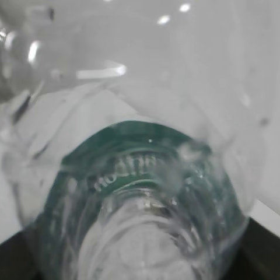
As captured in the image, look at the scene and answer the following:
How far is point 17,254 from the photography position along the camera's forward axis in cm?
7.0

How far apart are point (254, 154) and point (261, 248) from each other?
0.469 metres

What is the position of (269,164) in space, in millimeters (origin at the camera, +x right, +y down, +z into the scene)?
(228, 42, 508)

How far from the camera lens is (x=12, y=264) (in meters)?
0.066

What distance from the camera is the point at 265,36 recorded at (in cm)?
42.5

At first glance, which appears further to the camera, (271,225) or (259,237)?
(271,225)

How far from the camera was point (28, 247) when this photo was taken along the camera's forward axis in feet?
0.242

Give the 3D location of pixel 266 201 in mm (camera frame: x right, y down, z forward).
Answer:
(238, 115, 545)

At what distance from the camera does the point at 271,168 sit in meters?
0.507

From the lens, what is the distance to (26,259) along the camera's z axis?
6.7 centimetres

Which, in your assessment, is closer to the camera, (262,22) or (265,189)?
(262,22)

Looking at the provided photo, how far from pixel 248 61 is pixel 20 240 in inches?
18.04

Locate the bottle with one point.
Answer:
(128, 175)

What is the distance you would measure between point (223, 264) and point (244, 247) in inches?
0.75

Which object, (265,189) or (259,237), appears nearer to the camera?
(259,237)

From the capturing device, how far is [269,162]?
0.506m

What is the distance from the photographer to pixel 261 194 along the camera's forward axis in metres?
0.549

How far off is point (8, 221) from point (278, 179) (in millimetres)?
447
